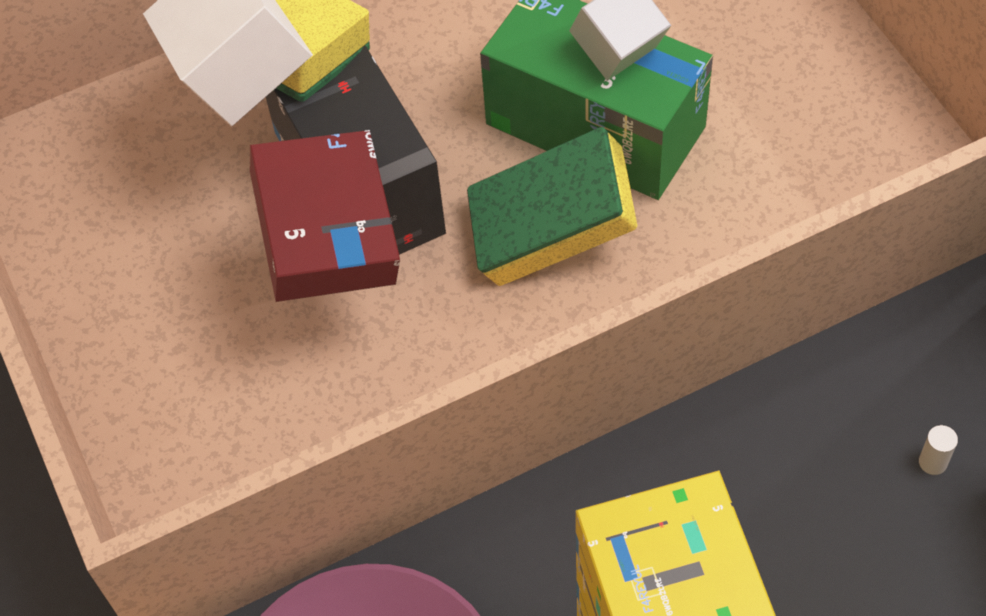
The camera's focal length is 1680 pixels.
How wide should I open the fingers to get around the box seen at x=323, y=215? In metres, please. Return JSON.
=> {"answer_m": 0.071}
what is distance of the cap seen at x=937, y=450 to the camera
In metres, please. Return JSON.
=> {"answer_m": 0.923}
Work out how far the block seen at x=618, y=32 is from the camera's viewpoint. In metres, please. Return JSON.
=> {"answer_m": 0.974}
